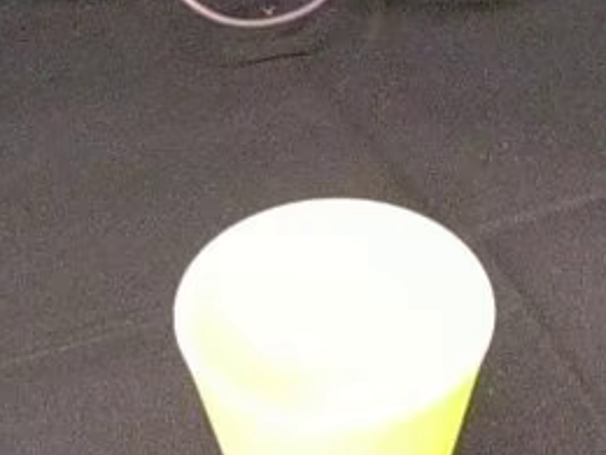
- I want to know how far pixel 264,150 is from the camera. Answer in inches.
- around 14.4 inches
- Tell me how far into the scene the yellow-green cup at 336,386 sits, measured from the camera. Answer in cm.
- around 21.1 centimetres
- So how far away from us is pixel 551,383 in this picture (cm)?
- around 26.8 centimetres
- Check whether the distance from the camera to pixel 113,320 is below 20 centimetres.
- no
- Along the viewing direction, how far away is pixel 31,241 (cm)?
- around 32.9 centimetres
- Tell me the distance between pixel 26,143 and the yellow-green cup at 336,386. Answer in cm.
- around 21.7 centimetres
